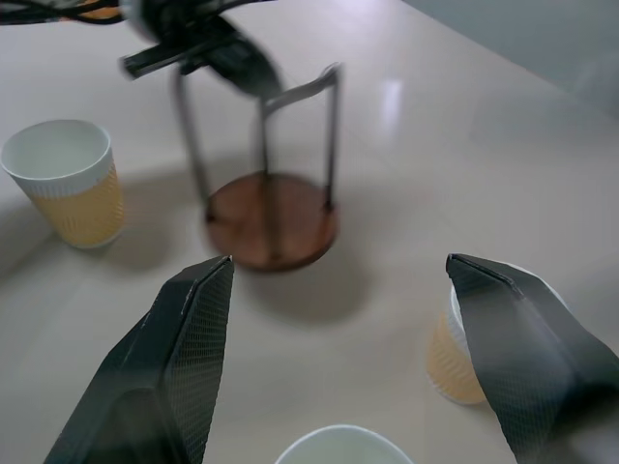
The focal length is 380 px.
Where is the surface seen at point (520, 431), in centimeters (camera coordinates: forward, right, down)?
(7.0, 3.9, 3.7)

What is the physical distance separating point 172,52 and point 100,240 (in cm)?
16.9

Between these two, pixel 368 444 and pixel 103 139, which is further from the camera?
pixel 103 139

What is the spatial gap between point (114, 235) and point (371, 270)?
0.222 m

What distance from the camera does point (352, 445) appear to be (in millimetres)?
175

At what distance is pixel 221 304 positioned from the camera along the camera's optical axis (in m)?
0.090

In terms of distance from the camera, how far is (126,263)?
0.315m

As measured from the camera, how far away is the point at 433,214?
37.6 centimetres

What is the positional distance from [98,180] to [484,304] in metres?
0.279

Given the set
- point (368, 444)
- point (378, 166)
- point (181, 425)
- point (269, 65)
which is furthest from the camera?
point (378, 166)

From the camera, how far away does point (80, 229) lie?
30.4 centimetres

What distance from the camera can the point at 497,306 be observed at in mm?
78

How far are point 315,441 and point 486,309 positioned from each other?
0.125m

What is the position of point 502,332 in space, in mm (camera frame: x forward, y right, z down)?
(76, 39, 20)

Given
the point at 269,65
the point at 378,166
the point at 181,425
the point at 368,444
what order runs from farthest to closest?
1. the point at 378,166
2. the point at 269,65
3. the point at 368,444
4. the point at 181,425

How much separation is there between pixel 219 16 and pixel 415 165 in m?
0.255

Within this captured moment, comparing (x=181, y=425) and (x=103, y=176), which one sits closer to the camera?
(x=181, y=425)

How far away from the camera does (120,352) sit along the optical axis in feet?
0.206

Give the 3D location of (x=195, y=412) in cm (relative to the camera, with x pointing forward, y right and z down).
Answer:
(6.9, -2.0, 3.3)

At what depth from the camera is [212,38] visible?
238mm

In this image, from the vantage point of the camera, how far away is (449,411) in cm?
26.2

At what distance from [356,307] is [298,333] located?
0.052m

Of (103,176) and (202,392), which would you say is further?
(103,176)
